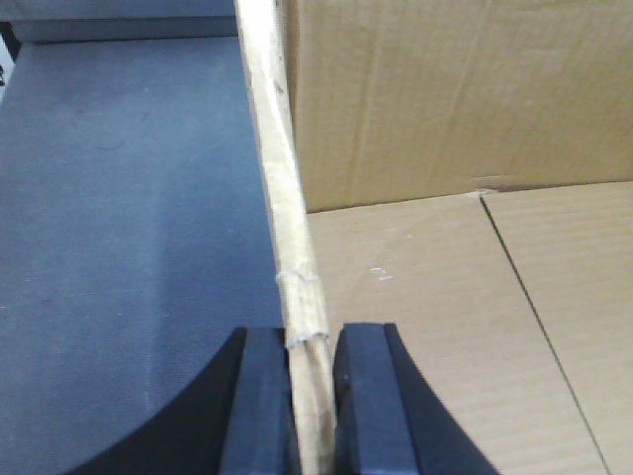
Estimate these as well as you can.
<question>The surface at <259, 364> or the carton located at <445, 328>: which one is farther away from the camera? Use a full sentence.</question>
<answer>Between the surface at <259, 364> and the carton located at <445, 328>, the greater distance from the camera belongs to the carton located at <445, 328>.</answer>
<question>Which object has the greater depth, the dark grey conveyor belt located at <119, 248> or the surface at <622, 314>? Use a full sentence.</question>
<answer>Of the dark grey conveyor belt located at <119, 248> and the surface at <622, 314>, the more distant from the viewpoint is the dark grey conveyor belt located at <119, 248>.</answer>
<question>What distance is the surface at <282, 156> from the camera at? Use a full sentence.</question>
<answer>The camera sees the surface at <282, 156> at a depth of 4.7 inches.</answer>
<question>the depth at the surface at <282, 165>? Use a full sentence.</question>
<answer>From where the picture was taken, the surface at <282, 165> is about 4.7 inches away.</answer>
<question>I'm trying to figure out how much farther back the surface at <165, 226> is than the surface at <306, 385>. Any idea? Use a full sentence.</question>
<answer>With the surface at <306, 385> set to zero depth, the surface at <165, 226> sits at 18.1 inches.</answer>
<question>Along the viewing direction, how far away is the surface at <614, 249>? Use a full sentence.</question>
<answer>The surface at <614, 249> appears at a camera distance of 13.3 inches.</answer>
